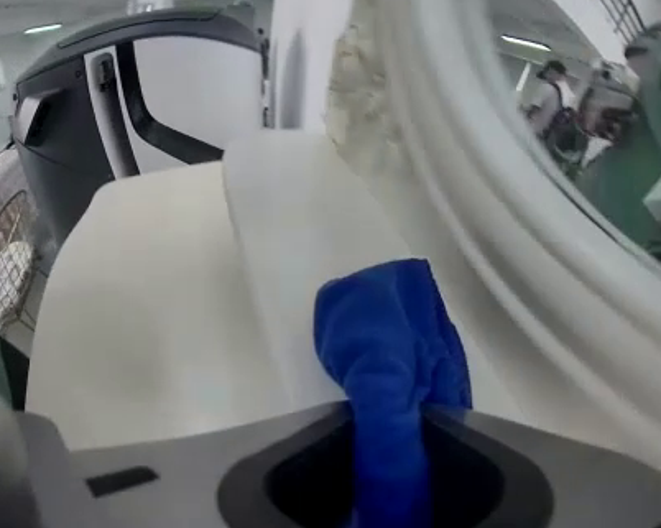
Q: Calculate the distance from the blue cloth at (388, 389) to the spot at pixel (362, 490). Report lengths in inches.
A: 1.6in
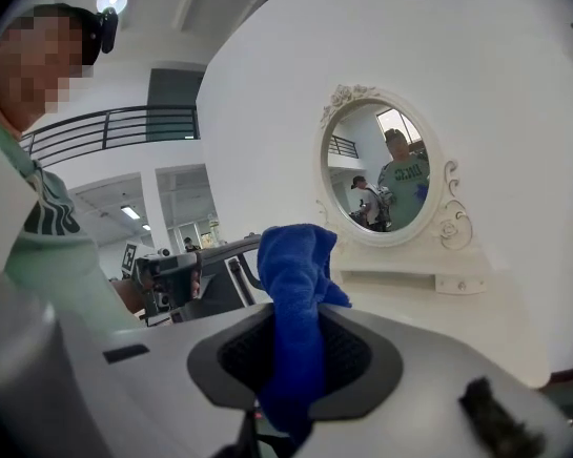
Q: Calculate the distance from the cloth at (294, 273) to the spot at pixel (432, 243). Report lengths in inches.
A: 25.1in
